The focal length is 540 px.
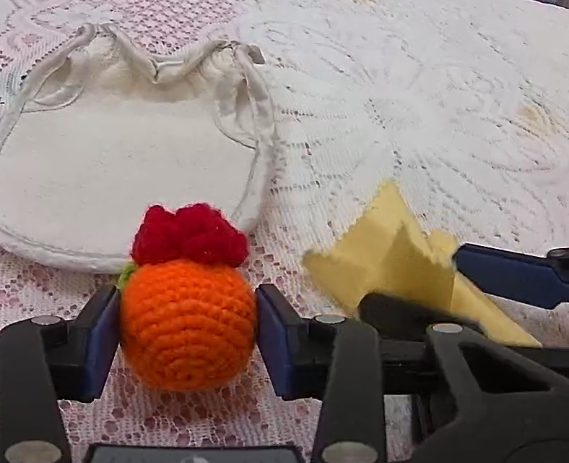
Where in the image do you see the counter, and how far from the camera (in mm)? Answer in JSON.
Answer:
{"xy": [409, 33], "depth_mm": 378}

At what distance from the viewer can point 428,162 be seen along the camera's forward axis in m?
0.28

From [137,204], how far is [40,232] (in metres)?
0.04

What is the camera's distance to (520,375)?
3.40 inches

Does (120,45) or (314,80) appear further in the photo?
(314,80)

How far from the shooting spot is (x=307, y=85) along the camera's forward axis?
12.04 inches

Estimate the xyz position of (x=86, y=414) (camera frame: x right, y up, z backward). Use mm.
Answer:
(-61, -60, -160)

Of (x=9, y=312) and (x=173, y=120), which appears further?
(x=173, y=120)

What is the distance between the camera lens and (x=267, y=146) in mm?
250

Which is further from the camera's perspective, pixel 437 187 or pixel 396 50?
pixel 396 50

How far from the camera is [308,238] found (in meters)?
0.23

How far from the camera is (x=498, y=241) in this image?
0.25 metres

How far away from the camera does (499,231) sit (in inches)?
10.10

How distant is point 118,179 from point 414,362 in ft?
0.56

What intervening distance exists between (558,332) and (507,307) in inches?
1.12

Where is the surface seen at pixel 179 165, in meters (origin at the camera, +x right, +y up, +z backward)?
(-0.047, 0.030, -0.242)

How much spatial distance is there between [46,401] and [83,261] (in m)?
0.12

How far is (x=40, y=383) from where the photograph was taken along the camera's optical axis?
3.05 inches
